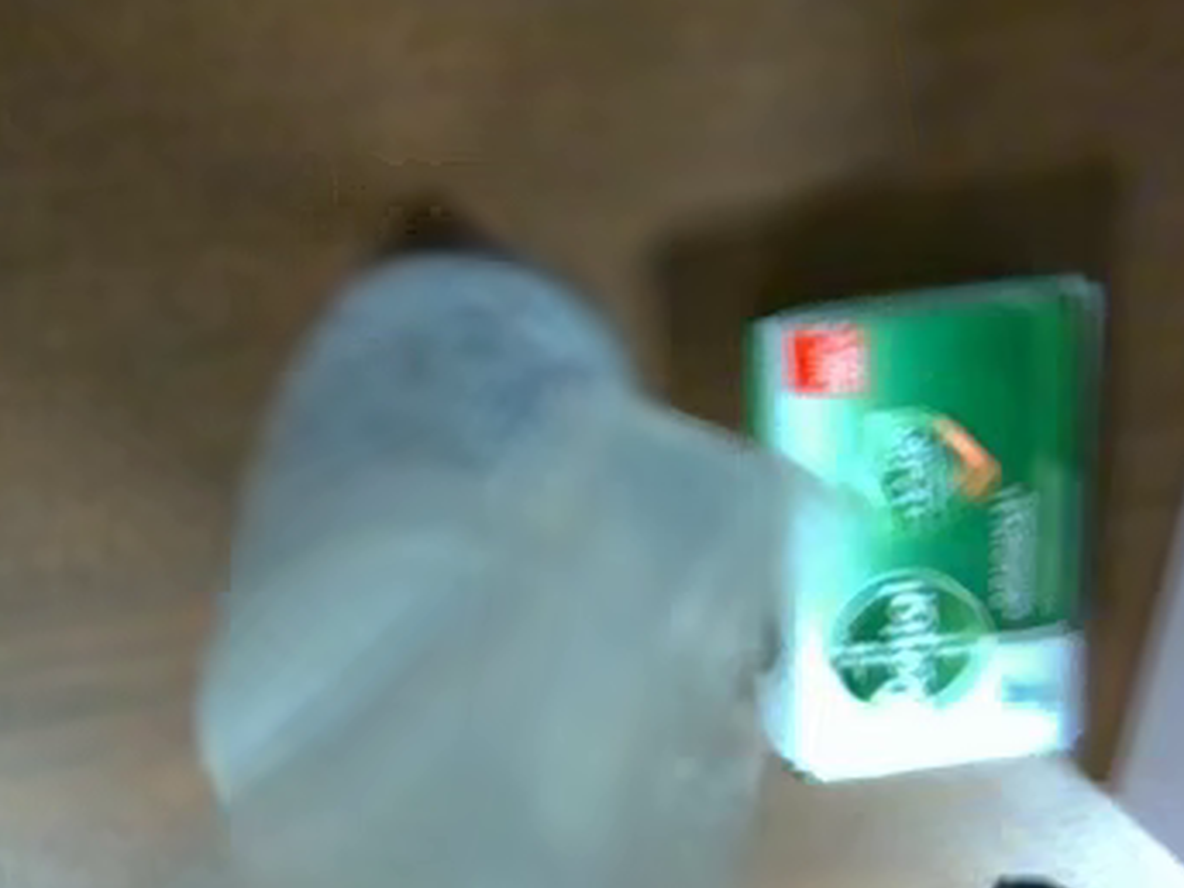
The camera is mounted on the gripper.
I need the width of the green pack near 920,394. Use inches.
~2.0in
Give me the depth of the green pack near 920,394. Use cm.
~18.9cm
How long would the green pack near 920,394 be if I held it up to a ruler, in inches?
~3.4in
